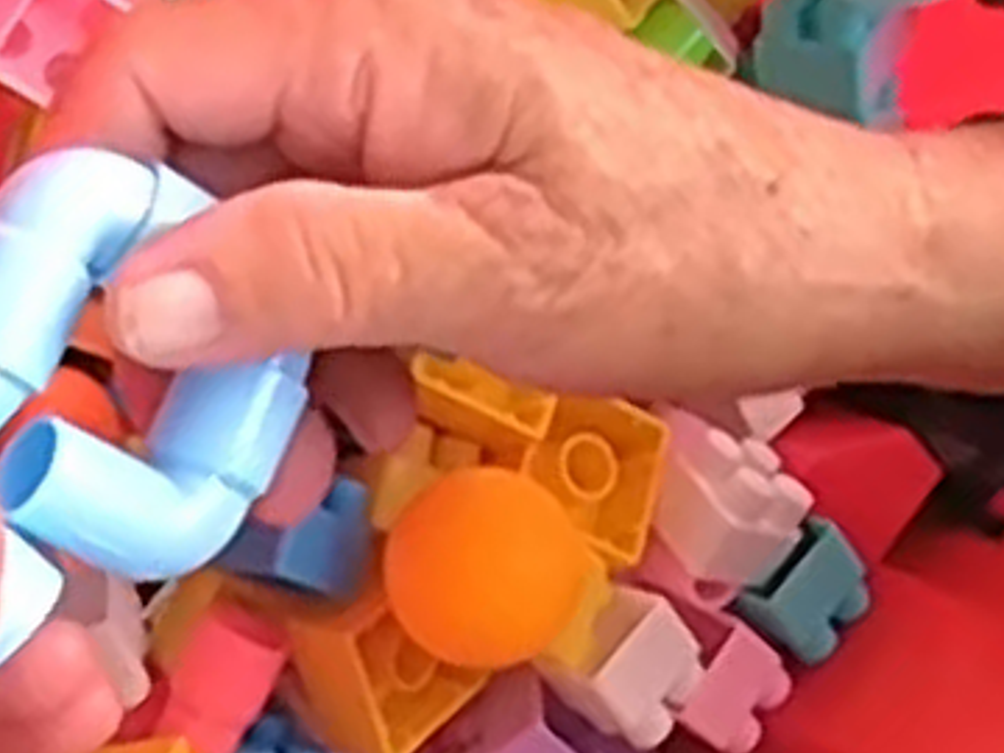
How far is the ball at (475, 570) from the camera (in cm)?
35.7
